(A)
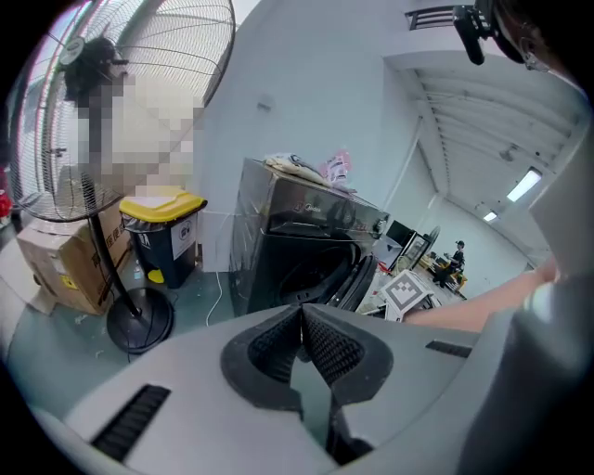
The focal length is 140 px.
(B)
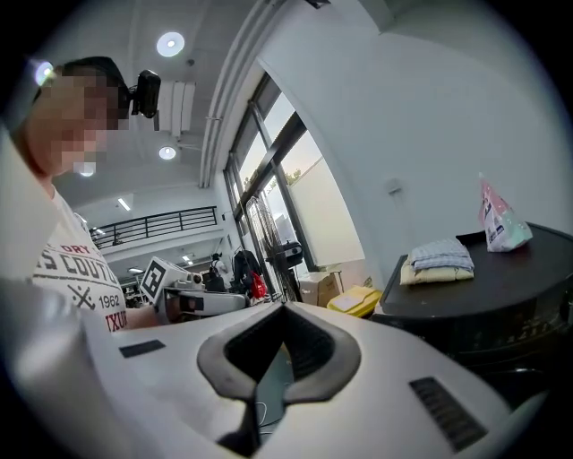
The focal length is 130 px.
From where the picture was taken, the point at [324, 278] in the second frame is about 1.27 metres away.
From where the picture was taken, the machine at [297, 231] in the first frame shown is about 0.36 metres away.
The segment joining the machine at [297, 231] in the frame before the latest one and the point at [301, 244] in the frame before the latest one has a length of 0.05 metres.
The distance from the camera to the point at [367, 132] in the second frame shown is 0.73 metres.
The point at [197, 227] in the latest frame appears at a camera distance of 3.84 metres.
